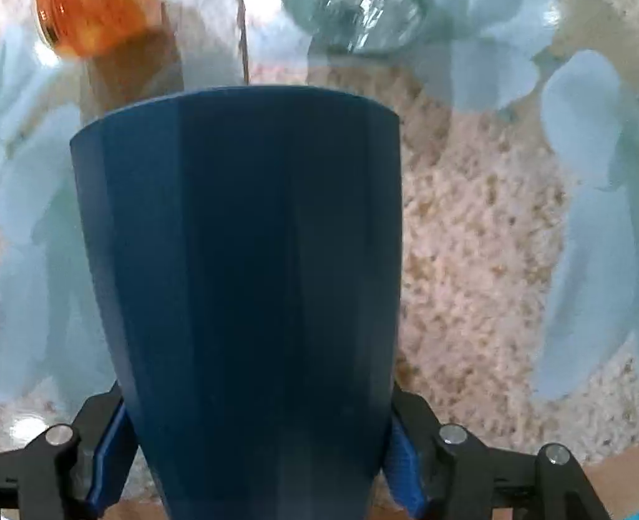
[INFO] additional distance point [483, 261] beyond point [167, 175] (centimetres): 10.7
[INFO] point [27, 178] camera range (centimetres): 17.5
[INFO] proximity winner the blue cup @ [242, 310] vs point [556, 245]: blue cup @ [242, 310]
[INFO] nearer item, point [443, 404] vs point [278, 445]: point [278, 445]
